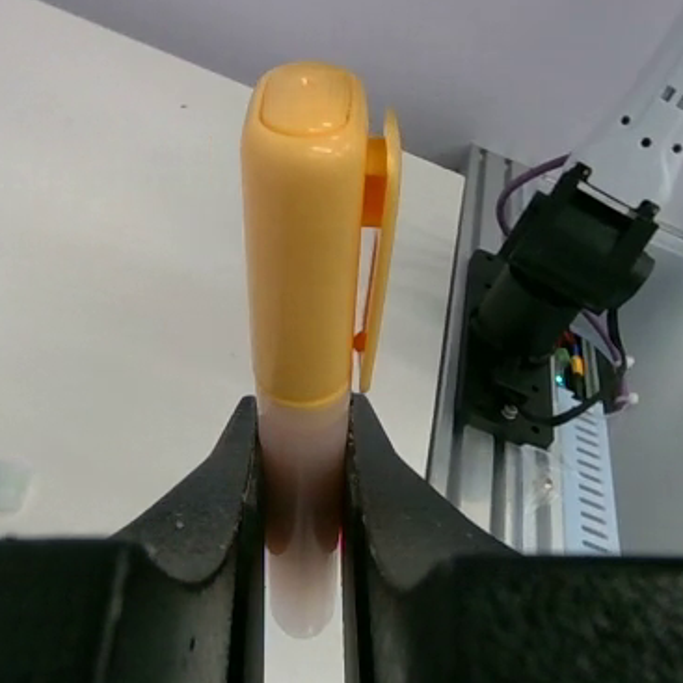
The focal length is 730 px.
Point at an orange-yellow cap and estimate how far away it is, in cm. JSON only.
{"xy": [321, 179], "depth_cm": 7.8}
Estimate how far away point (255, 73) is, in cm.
79.0
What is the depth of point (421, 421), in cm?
48.4
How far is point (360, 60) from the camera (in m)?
0.760
